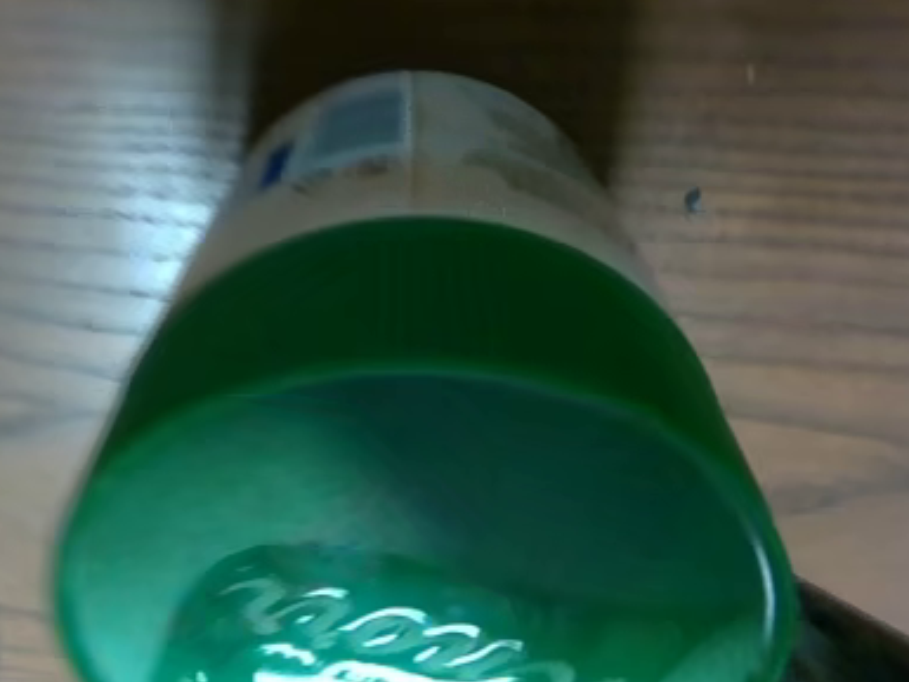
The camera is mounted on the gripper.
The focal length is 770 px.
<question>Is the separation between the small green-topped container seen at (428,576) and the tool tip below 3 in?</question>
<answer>yes</answer>
